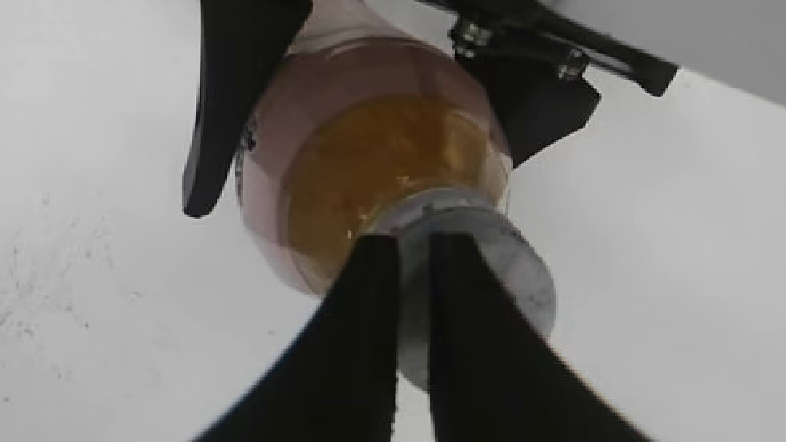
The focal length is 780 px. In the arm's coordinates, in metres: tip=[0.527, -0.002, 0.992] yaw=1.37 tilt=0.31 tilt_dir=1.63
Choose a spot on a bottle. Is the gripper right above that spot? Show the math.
Bottle: at (377, 136)
Going straight down, the gripper lands at: (375, 230)
Offset right in the image: about 0.003 m
Offset up in the image: about 0.015 m
Image right, in the arm's axes = (cos(yaw), sin(yaw)) = (cos(1.37), sin(1.37)) = (0.199, 0.980)
Image up, in the arm's axes = (-sin(yaw), cos(yaw)) = (-0.980, 0.199)
Move = offset right * image right + offset up * image up = 0.003 * (0.199, 0.980) + 0.015 * (-0.980, 0.199) = (-0.014, 0.006) m
Goal = tip + move = (0.527, -0.002) + (-0.014, 0.006) = (0.513, 0.004) m
Distance to move = sqrt((-0.014)^2 + 0.006^2) = 0.015 m
Lined up (within 0.02 m)? 0.015 < 0.02, so yes
